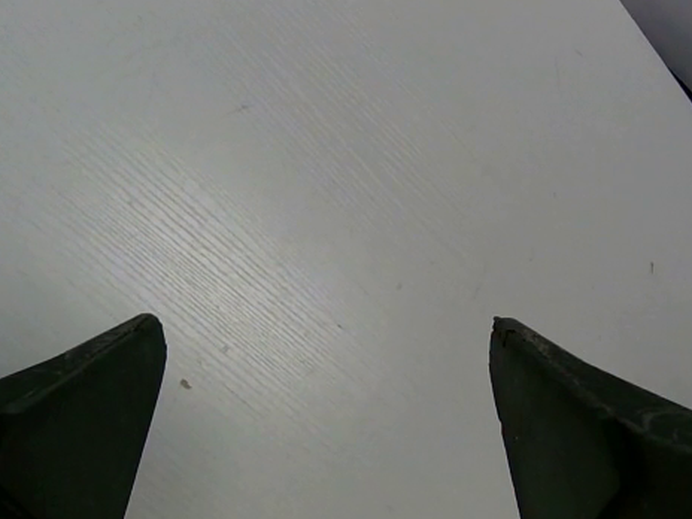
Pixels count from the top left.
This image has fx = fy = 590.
Between the surface at (645, 188) and the surface at (531, 315), the distance is 179 mm.
The distance from the camera to the surface at (339, 509) is 363 mm.
The camera sees the surface at (531, 315) at a depth of 446 mm.
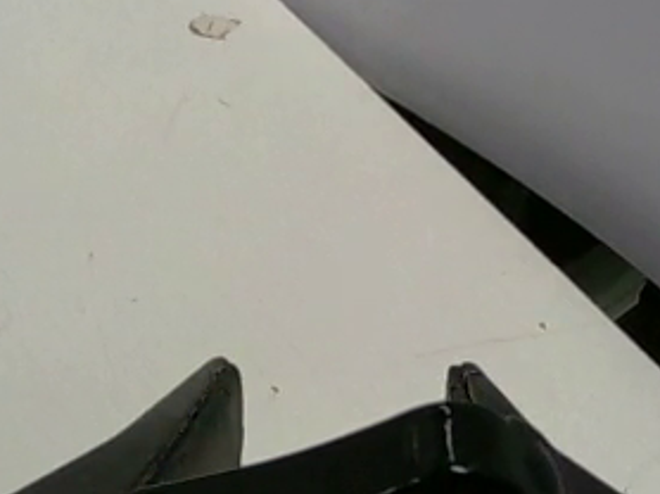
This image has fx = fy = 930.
Between the surface at (632, 419) and the surface at (411, 400), the distance is 111 mm.
The distance from the camera to the surface at (214, 70) is 587 mm.
The camera sees the surface at (658, 131) at a depth of 459 mm.
